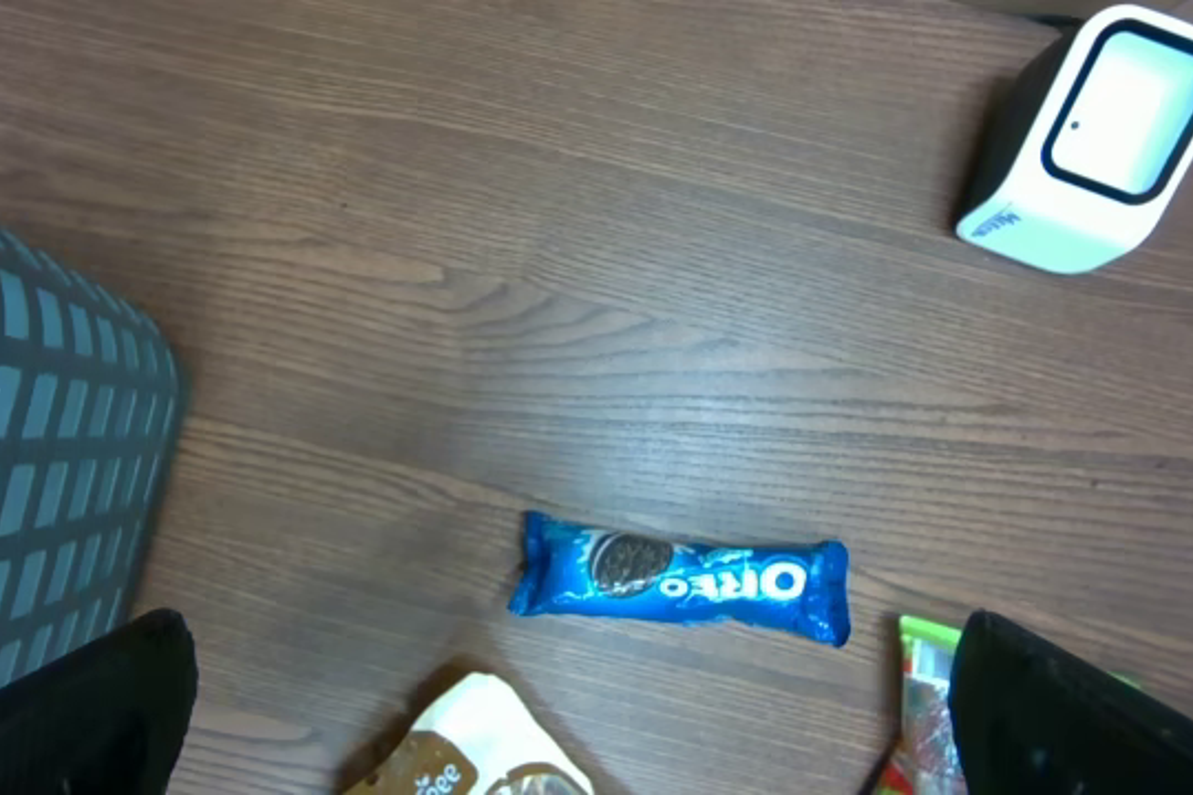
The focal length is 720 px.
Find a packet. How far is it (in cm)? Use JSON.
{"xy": [599, 573], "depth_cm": 39.6}
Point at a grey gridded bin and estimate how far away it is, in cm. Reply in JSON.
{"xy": [16, 374], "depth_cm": 23.9}
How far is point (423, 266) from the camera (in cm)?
44.0
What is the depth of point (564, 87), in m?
0.45
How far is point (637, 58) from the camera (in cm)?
45.7
